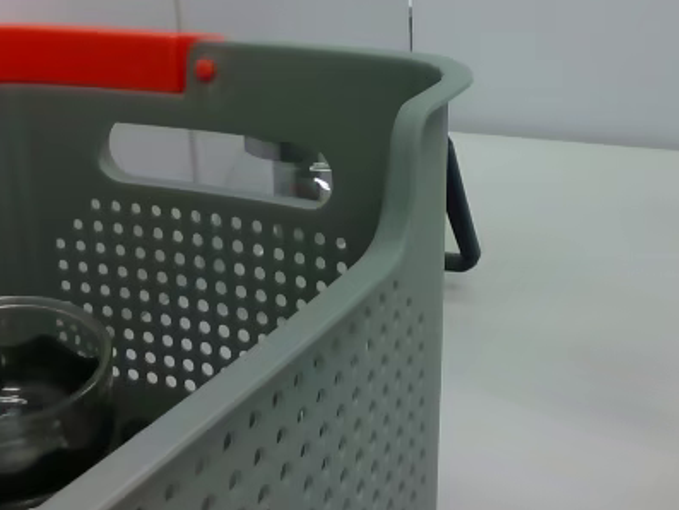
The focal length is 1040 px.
Which one is more in the foreground, the surface at (291,262) or the surface at (29,428)? Answer: surface at (29,428)
Which one is more in the foreground, the surface at (353,228) or the surface at (483,380)? Answer: surface at (353,228)
Which one is more in the foreground, the surface at (353,14) or the surface at (555,319)? Answer: surface at (555,319)
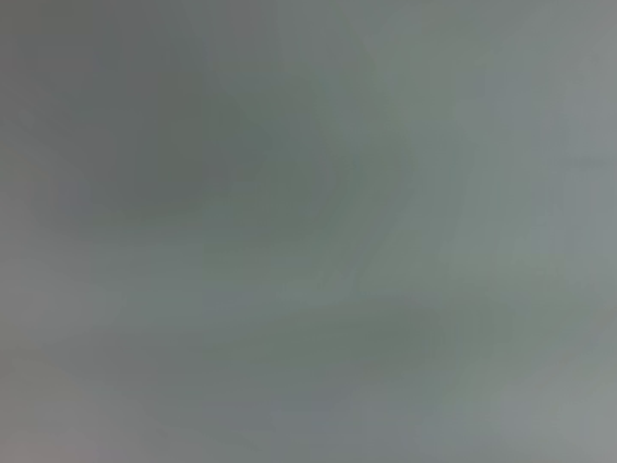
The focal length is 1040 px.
Which one is more in the foreground, the surface at (597,458) or the surface at (19,2)? Answer: surface at (597,458)
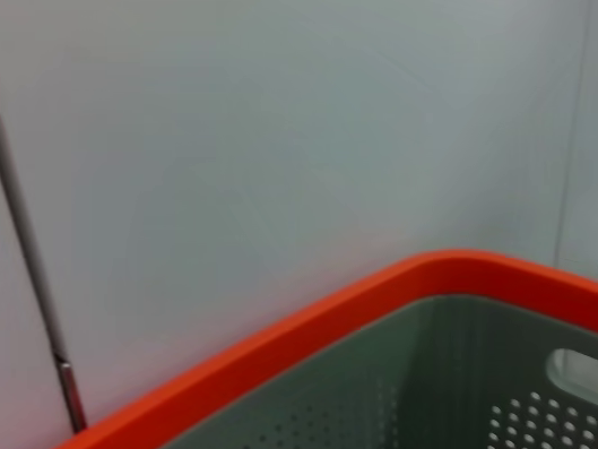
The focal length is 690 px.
Which one is more in the foreground, the surface at (17,134) or the surface at (426,33)? Answer: surface at (17,134)
